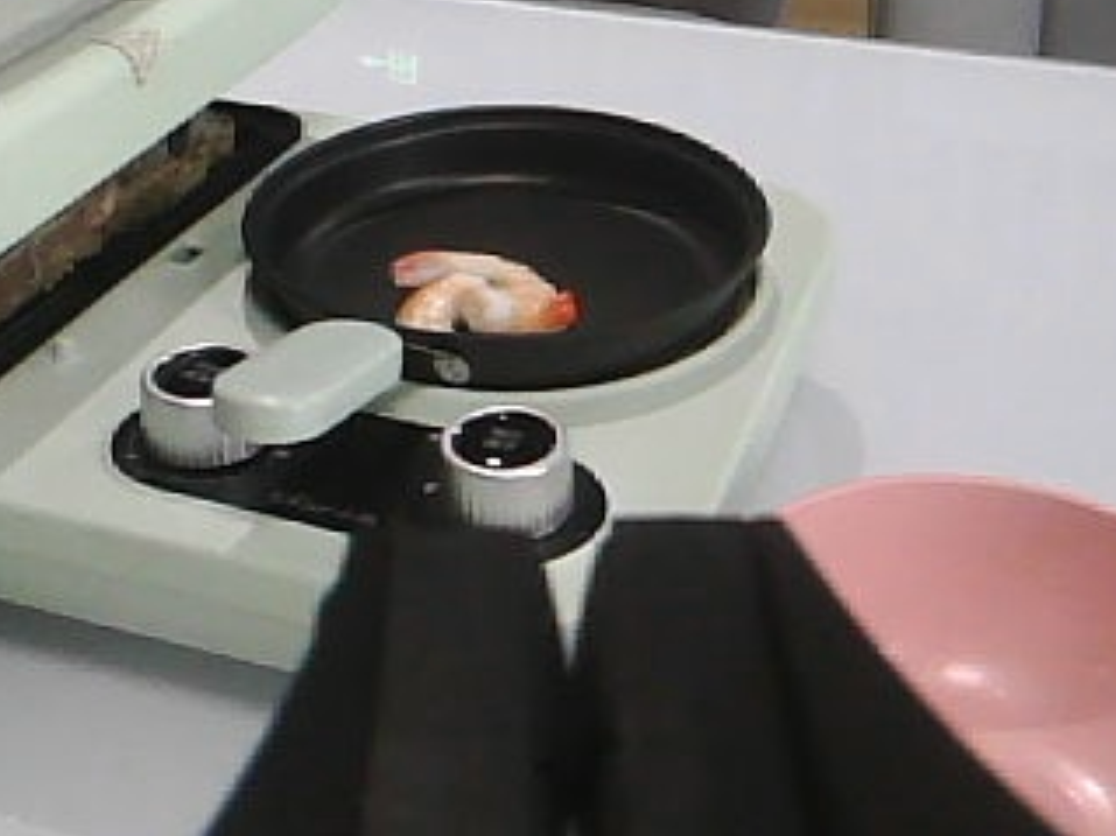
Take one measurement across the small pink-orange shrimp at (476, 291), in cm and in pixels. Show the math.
Actual span ≈ 5.0 cm
Edges: (406, 288), (574, 296)
Span in pixels = √((574 - 406)² + (296 - 288)²) = 168 px
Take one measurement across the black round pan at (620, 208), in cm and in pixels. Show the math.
Actual span ≈ 15.6 cm
Edges: (246, 246), (760, 246)
Span in pixels = 760 - 246 = 514 px
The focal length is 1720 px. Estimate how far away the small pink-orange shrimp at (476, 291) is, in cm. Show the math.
Depth = focal length · actual span / span in pixels = 1720 · 5.0 / 168 = 51.2 cm
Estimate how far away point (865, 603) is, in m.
0.42
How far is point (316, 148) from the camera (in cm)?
57.1
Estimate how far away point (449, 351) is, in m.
0.47
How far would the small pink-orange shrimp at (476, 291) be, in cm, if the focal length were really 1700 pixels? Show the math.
Depth = focal length · actual span / span in pixels = 1700 · 5.0 / 168 = 50.6 cm
